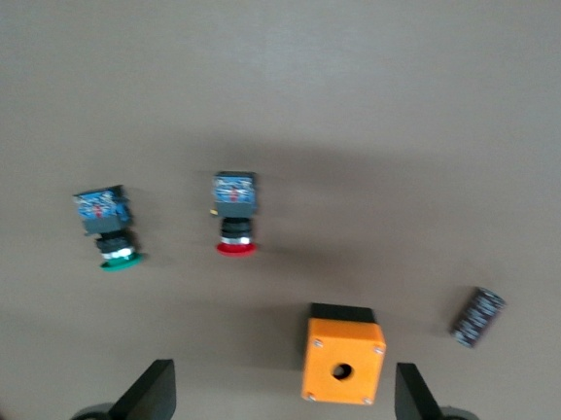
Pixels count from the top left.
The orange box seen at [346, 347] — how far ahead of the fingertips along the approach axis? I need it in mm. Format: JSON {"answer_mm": 191}
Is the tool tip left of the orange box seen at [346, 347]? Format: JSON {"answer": true}
